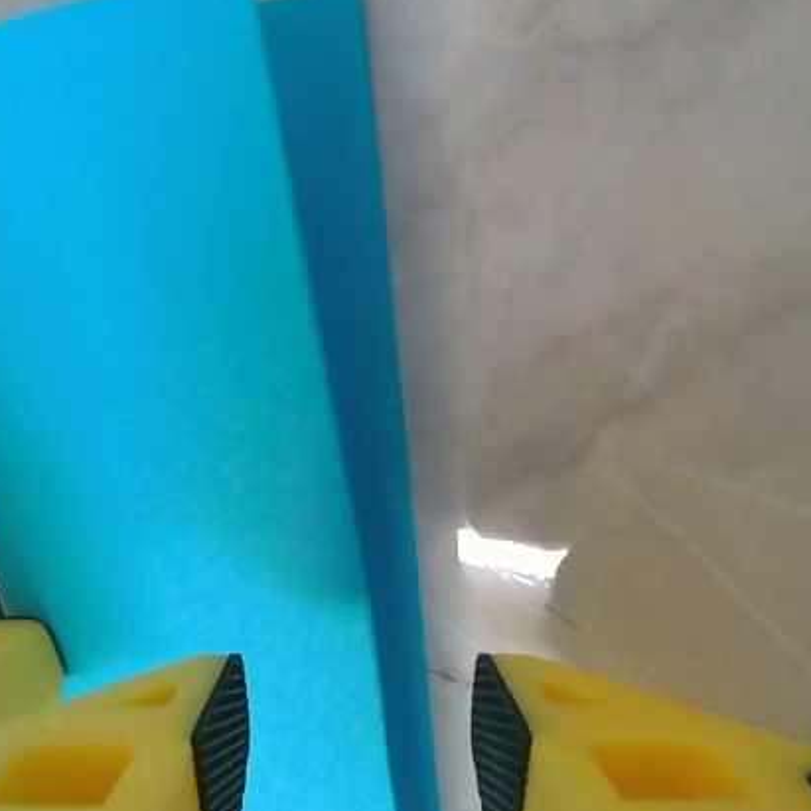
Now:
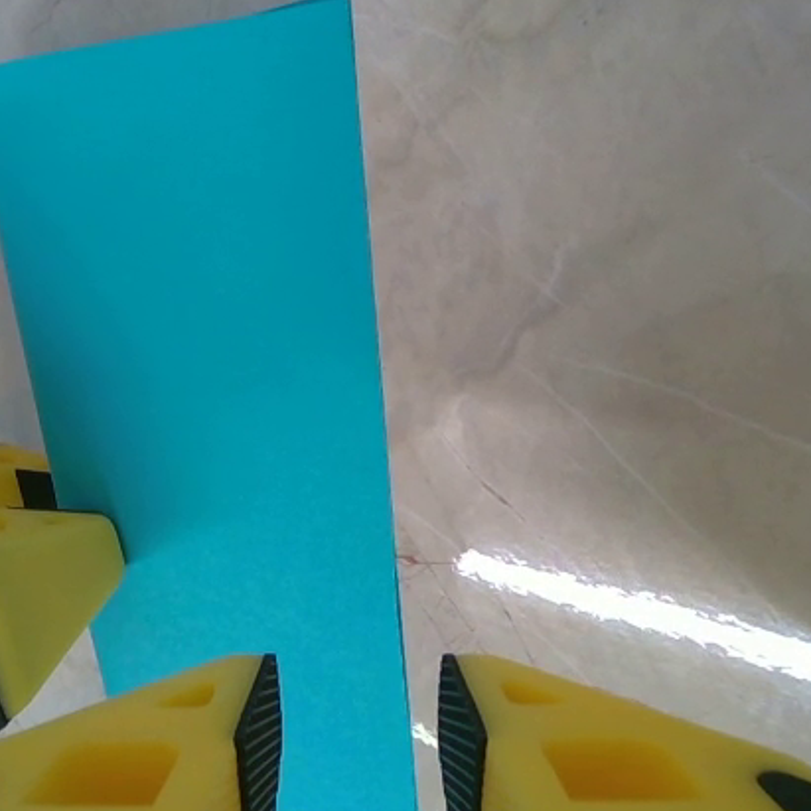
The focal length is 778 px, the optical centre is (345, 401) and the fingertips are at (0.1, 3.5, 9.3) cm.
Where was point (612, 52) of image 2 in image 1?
[753, 65]
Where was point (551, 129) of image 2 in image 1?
[656, 167]
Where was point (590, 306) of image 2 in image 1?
[700, 401]
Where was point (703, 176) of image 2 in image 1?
out of view
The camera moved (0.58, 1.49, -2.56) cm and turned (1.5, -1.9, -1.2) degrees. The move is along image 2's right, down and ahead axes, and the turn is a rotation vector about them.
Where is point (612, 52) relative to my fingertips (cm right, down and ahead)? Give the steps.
Same point in image 1: (753, 65)
Lens distortion: small
With the camera's turn undone = (753, 65) rotated by (-1.5, 1.9, 1.2) degrees = (789, 92)
Parallax in x = 789 - 612 = 177 px
Pixels from centre = 789 - 345 = 444 px
Depth = (focal length · move right - pixels from centre · move ahead) / parallax = (778 · 0.58 - 444 · (-2.56)) / 177 = (451.24 - (-1136.64)) / 177 = 1587.88 / 177 = 9.0 cm
Right of the camera = (x - centre x) · depth / focal length = (612 - 345) · 9.0 / 778 = 3.1 cm
Down from the camera = (y - centre y) · depth / focal length = (52 - 401) · 9.0 / 778 = -4.0 cm
From the fingertips = (right, down, depth) - fingertips = (3.1, -4.0, 9.0) - (0.1, 3.5, 9.3) = (3.0, -7.5, -0.3) cm
Would closing now pinch that exact spot? no
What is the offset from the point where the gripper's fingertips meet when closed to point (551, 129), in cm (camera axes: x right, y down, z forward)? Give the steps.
Same point in image 1: (656, 167)
Lens distortion: small
With the camera's turn undone = (656, 167) rotated by (-1.5, 1.9, 1.2) degrees = (689, 193)
Parallax in x = 689 - 551 = 138 px
Pixels from centre = 689 - 345 = 344 px
Depth = (focal length · move right - pixels from centre · move ahead) / parallax = (778 · 0.58 - 344 · (-2.56)) / 138 = (451.24 - (-880.64)) / 138 = 1331.88 / 138 = 9.7 cm
Right of the camera = (x - centre x) · depth / focal length = (551 - 345) · 9.7 / 778 = 2.6 cm
Down from the camera = (y - centre y) · depth / focal length = (129 - 401) · 9.7 / 778 = -3.4 cm
From the fingertips = (right, down, depth) - fingertips = (2.6, -3.4, 9.7) - (0.1, 3.5, 9.3) = (2.5, -6.9, 0.4) cm
Would closing now pinch that exact spot? no
